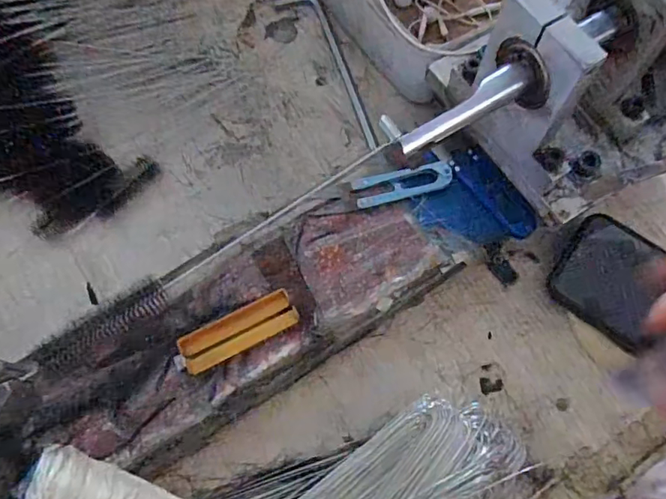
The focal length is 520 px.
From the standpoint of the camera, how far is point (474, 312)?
0.384 meters

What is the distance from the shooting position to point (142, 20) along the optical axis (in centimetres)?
46.5

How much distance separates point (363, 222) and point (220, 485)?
0.649ft

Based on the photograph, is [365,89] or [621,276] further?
[365,89]

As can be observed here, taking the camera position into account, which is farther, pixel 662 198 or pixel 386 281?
pixel 662 198

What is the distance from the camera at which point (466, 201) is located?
1.196 feet

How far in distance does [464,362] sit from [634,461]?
0.128 metres

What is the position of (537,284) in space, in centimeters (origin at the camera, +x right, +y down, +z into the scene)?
(15.6, 2.7, 38.9)

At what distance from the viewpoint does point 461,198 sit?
36.5 cm

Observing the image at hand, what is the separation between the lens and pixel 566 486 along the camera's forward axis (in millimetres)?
341

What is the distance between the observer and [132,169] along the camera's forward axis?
1.387 ft

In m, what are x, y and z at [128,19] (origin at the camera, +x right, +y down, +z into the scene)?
(-0.175, -0.198, 0.462)

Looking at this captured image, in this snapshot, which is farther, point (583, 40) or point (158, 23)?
point (158, 23)

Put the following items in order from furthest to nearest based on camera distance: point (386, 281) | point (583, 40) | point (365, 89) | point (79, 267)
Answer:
1. point (365, 89)
2. point (79, 267)
3. point (386, 281)
4. point (583, 40)

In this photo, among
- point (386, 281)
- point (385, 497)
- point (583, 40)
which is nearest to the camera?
point (583, 40)

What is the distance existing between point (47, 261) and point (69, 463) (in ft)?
0.668

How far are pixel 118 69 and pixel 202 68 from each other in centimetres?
6.7

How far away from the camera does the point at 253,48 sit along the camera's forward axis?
0.468 m

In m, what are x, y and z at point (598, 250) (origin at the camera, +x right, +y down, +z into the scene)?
(0.199, 0.001, 0.381)

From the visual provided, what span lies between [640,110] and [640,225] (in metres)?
0.120

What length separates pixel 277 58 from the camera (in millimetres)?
464

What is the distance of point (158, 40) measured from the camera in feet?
1.508

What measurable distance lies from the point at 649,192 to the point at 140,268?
406 mm
